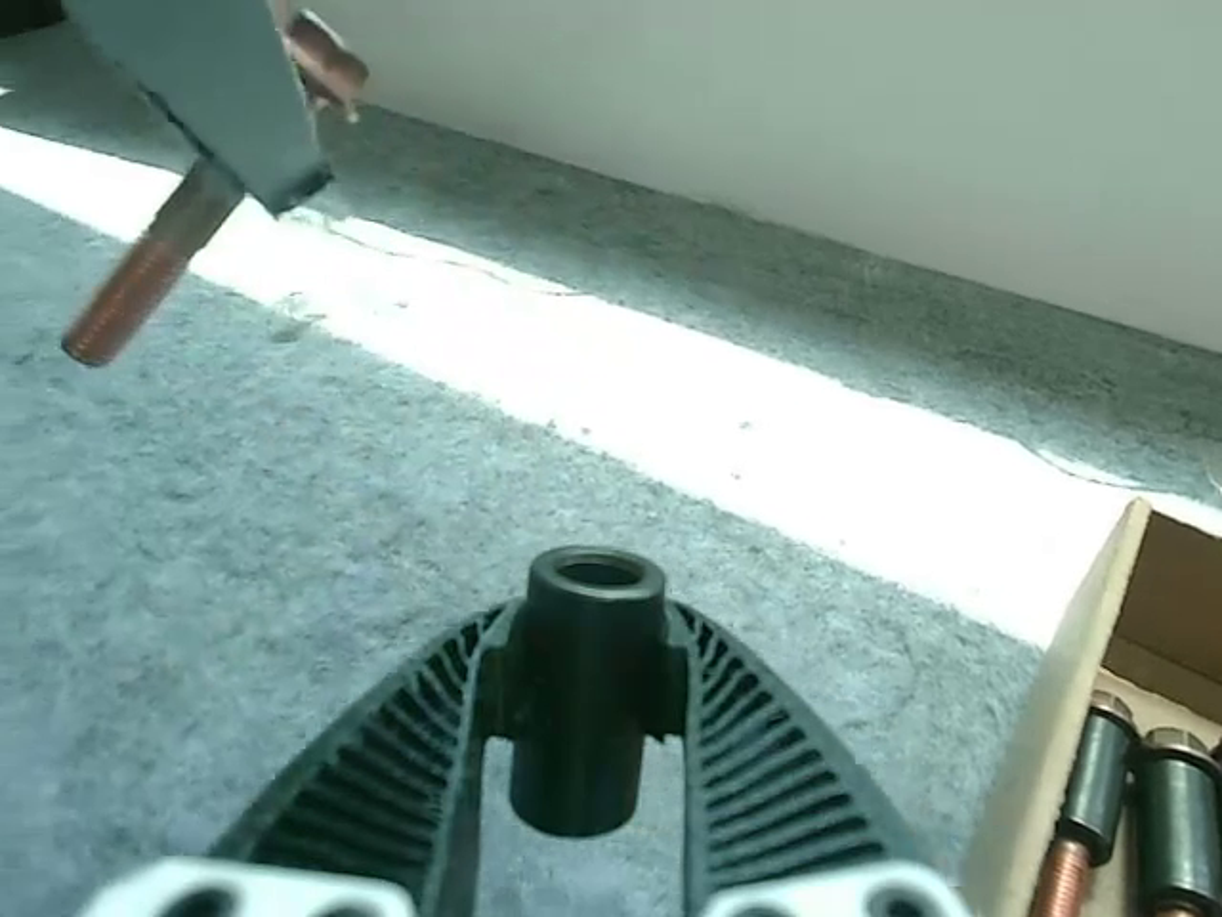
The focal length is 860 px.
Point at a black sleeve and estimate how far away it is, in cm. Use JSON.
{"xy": [589, 709], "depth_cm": 11.7}
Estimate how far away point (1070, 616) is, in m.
0.252
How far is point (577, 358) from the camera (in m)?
0.364
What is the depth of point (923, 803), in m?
0.224
